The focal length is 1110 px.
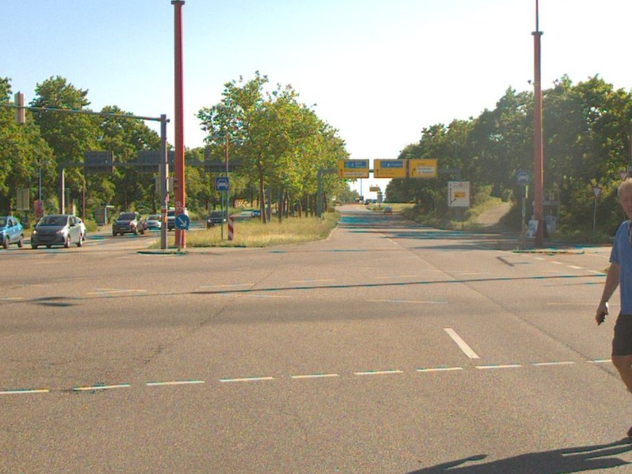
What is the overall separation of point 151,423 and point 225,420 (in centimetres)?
57

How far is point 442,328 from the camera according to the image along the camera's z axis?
49.9ft

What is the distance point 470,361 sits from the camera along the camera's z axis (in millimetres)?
11983

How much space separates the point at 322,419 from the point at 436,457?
1.66m

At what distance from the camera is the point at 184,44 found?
4799cm

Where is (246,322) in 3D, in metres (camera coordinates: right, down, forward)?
(-1.00, 1.17, 16.04)

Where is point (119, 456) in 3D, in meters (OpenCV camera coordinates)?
(-1.26, 1.34, 7.22)

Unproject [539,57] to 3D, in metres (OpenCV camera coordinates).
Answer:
(11.06, -8.45, 54.61)

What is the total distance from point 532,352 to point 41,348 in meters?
5.68

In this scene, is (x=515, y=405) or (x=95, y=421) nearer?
(x=95, y=421)

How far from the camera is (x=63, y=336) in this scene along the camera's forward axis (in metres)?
14.2

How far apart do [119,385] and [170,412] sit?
4.89ft

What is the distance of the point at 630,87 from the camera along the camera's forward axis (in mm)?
73620

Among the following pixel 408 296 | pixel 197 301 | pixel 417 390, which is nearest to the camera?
pixel 417 390

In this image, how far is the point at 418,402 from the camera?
9474 mm

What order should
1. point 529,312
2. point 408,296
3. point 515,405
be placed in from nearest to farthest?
point 515,405 < point 529,312 < point 408,296

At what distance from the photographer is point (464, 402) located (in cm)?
945

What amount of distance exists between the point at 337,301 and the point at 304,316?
2.76 meters

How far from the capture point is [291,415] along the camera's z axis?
886cm

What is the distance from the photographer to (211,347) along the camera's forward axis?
43.1 ft

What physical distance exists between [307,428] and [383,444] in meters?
0.87

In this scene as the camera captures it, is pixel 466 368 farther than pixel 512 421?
Yes

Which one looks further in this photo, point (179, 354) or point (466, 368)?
point (179, 354)
